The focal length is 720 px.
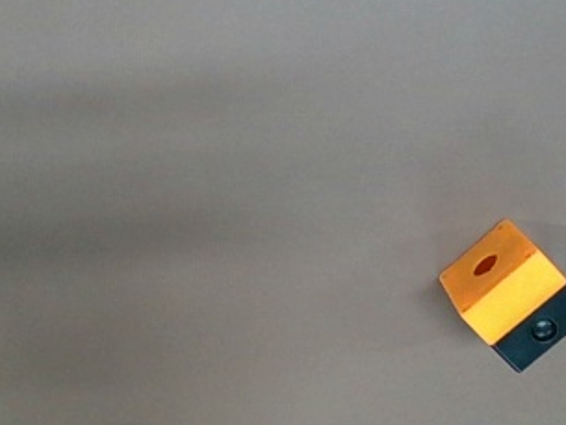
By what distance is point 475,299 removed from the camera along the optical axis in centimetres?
51.2

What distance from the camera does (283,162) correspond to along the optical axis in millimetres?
550

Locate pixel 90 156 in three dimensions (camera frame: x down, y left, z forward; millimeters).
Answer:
(-43, 148, 548)

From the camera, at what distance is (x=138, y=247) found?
1.872 feet

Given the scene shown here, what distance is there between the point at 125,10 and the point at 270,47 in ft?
0.356

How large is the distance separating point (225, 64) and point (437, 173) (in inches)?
7.14

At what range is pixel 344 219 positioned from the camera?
565 mm

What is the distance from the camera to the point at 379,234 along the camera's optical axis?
56.9 cm

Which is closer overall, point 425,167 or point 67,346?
point 425,167

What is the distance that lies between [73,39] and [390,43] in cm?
23.3

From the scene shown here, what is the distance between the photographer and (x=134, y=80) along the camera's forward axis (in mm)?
530

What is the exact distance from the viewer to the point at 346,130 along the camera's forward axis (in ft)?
1.783

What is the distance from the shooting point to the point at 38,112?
0.537 meters

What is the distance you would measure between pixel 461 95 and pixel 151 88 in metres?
0.231

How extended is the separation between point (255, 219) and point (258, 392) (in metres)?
0.153

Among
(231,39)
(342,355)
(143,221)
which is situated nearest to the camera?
(231,39)

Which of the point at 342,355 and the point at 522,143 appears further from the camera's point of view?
the point at 342,355

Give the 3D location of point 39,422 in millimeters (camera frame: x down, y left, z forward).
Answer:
(179, 209, 618)

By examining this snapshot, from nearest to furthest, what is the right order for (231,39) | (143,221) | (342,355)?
(231,39) < (143,221) < (342,355)

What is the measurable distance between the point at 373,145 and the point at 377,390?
0.211 meters

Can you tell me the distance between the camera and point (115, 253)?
57.2 centimetres

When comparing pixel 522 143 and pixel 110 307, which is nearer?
pixel 522 143

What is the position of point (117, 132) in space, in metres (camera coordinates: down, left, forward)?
(-0.061, 0.126, 0.542)
